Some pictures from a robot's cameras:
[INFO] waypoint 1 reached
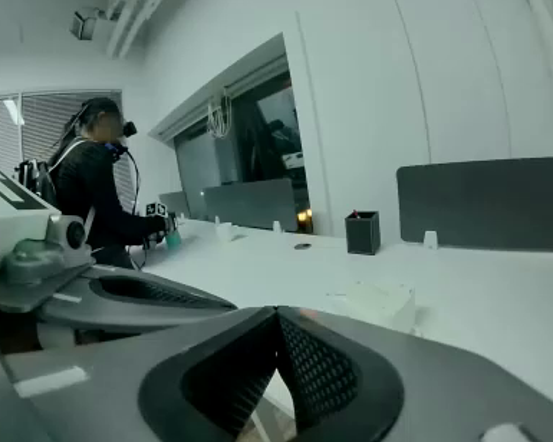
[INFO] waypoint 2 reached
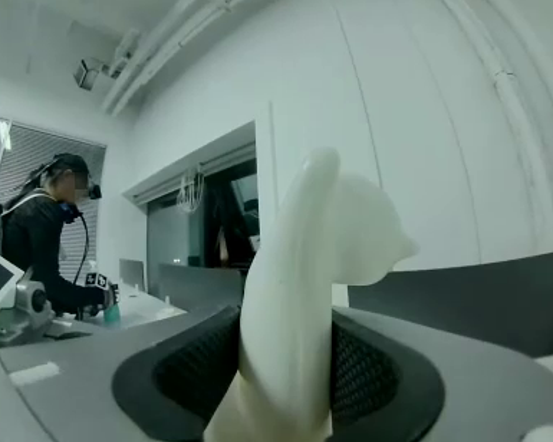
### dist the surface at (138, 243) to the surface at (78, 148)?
119.5 centimeters

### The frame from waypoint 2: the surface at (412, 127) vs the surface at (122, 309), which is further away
the surface at (122, 309)

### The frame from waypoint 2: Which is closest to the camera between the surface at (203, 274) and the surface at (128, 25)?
the surface at (203, 274)

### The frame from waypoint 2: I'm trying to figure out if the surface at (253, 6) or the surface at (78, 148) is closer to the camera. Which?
the surface at (253, 6)

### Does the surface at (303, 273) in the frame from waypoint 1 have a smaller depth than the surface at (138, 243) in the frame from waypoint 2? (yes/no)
yes

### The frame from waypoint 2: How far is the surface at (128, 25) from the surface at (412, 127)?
238.2 centimeters

